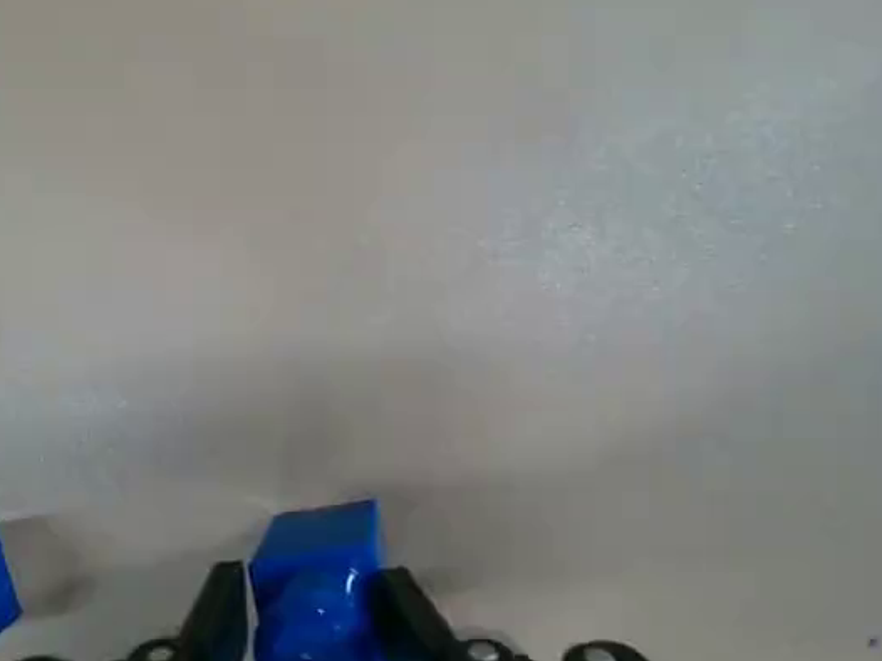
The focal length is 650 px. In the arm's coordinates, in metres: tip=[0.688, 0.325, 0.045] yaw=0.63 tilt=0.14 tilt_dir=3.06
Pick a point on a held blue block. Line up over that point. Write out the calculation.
Held blue block: at (317, 544)
Spot straight below the gripper: (320, 587)
Error right in the picture ≈ -0.001 m
Error up in the picture ≈ 0.009 m
Picture right, in the arm's axes = (cos(yaw), sin(yaw)) = (cos(0.63), sin(0.63)) = (0.808, 0.589)
Picture up, in the arm's axes = (-sin(yaw), cos(yaw)) = (-0.589, 0.808)
Move = error right · picture right + error up · picture up = -0.001 · (0.808, 0.589) + 0.009 · (-0.589, 0.808) = (-0.006, 0.007) m
Goal = tip + move = (0.688, 0.325) + (-0.006, 0.007) = (0.682, 0.332) m
Length of the move = √((-0.006)² + 0.007²) = 0.009 m
Lined up before the move (within 0.02 m)? 0.009 < 0.02, so yes
